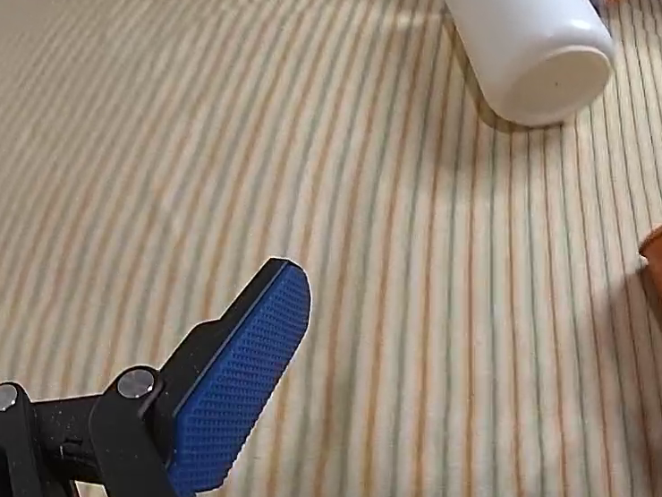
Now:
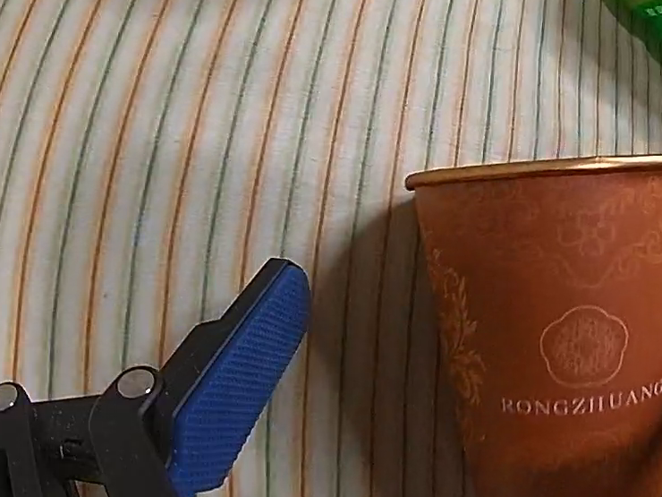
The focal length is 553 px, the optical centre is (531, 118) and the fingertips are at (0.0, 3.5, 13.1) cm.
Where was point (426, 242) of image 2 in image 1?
[658, 271]
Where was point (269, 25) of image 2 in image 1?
[533, 195]
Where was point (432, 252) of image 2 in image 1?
out of view
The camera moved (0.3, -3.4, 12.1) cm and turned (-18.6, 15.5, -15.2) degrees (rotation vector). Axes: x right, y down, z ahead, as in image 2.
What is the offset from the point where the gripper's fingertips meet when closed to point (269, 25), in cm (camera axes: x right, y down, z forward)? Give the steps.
In image 1: (533, 195)
Lens distortion: too large to triangulate
Depth by eye ≈ 13.9 cm
Right of the camera ≈ -7.2 cm
Down from the camera ≈ -2.6 cm
From the fingertips = (right, down, depth) − fingertips = (-7.2, -2.6, 13.9) − (0.0, 3.5, 13.1) = (-7.2, -6.1, 0.8) cm
Is that point where the fingertips would close? no
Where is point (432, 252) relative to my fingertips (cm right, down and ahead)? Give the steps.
In image 1: out of view, so can't triangulate
Depth by eye ≈ 11.6 cm
Right of the camera = (x − centre x) × depth ÷ focal length = (432 − 531) × 11.6 ÷ 553 = -2.1 cm
Down from the camera = (y − centre y) × depth ÷ focal length = (252 − 118) × 11.6 ÷ 553 = 2.8 cm
From the fingertips = (right, down, depth) − fingertips = (-2.1, 2.8, 11.6) − (0.0, 3.5, 13.1) = (-2.1, -0.7, -1.5) cm
Is that point where the fingertips would close? maybe
